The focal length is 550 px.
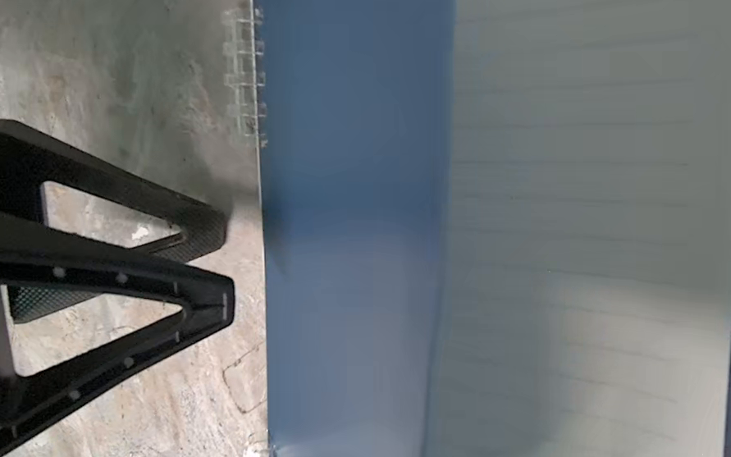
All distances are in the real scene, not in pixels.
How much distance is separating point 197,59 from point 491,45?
116mm

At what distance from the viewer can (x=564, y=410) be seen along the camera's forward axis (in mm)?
160

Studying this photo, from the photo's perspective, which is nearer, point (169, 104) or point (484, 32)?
point (484, 32)

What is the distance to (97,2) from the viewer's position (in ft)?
0.78

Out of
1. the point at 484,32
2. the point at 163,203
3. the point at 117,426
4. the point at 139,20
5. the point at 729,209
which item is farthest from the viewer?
the point at 117,426

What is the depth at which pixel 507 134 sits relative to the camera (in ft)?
0.52

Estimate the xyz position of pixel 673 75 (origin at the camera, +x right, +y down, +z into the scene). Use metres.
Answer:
(0.078, -0.036, 0.136)

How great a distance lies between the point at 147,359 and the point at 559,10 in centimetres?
14.9

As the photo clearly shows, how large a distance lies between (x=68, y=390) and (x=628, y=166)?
0.16m

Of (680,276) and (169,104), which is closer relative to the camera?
(680,276)

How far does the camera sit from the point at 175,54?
219mm

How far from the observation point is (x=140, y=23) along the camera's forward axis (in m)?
0.23

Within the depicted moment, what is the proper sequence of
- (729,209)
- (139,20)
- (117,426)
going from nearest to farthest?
1. (729,209)
2. (139,20)
3. (117,426)

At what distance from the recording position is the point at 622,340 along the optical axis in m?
0.15

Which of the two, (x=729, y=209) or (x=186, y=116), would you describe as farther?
(x=186, y=116)

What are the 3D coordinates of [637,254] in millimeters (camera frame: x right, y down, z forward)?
(73, 6, 145)

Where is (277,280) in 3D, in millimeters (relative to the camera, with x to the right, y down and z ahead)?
(-32, 18, 206)

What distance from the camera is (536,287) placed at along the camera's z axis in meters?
0.16

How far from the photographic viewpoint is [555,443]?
163 millimetres

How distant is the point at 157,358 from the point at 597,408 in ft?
0.42

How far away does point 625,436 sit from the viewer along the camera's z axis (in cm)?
15.2

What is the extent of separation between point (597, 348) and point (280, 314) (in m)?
0.11

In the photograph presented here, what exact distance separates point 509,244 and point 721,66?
0.07m
